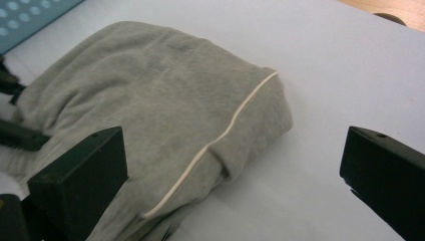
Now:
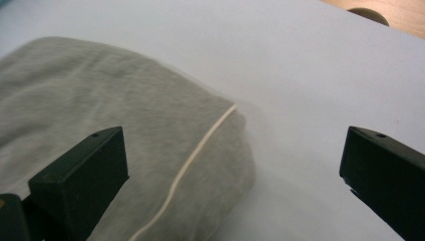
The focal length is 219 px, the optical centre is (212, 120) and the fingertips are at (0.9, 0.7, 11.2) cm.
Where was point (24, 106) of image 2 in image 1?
[114, 66]
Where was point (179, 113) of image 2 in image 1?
[233, 76]
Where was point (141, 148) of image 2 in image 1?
[201, 101]
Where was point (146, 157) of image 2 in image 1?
[205, 107]
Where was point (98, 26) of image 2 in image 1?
[161, 16]
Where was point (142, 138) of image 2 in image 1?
[202, 94]
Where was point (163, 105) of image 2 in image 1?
[220, 70]
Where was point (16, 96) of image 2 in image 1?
[108, 58]
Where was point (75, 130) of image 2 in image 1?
[148, 87]
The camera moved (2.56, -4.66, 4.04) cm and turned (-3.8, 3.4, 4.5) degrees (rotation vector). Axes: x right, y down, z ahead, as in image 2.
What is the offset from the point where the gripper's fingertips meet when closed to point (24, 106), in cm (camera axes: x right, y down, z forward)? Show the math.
Same point in image 1: (114, 66)
Lens distortion: small
With the camera's turn undone = (114, 66) rotated by (3.8, -3.4, -4.5) degrees = (91, 57)
Parallax in x = 91 - 24 = 67 px
Pixels from centre = 91 - 212 = -121 px
Depth = (focal length * move right - pixels from centre * move ahead) / parallax = (219 * 2.56 - (-121) * 4.04) / 67 = (560.64 - (-488.84)) / 67 = 1049.48 / 67 = 15.7 cm
Right of the camera = (x - centre x) * depth / focal length = (24 - 212) * 15.7 / 219 = -13.5 cm
Down from the camera = (y - centre y) * depth / focal length = (106 - 120) * 15.7 / 219 = -1.0 cm
From the fingertips = (right, down, depth) - fingertips = (-13.5, -1.0, 15.7) - (0.9, 0.7, 11.2) = (-14.4, -1.7, 4.5) cm
Between the fingers? no
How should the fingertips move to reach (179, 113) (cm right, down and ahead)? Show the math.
Same point in image 1: (233, 76)
Lens distortion: small
With the camera's turn undone = (233, 76) rotated by (3.8, -3.4, -4.5) degrees = (216, 60)
Parallax in y = 60 - 113 = -53 px
Pixels from centre = 60 - 120 = -60 px
Depth = (focal length * move down - pixels from centre * move ahead) / parallax = (219 * (-4.66) - (-60) * 4.04) / (-53) = (-1020.54 - (-242.4)) / (-53) = -778.14 / (-53) = 14.7 cm
Right of the camera = (x - centre x) * depth / focal length = (179 - 212) * 14.7 / 219 = -2.2 cm
Down from the camera = (y - centre y) * depth / focal length = (113 - 120) * 14.7 / 219 = -0.5 cm
From the fingertips = (right, down, depth) - fingertips = (-2.2, -0.5, 14.7) - (0.9, 0.7, 11.2) = (-3.1, -1.2, 3.5) cm
Between the fingers? no
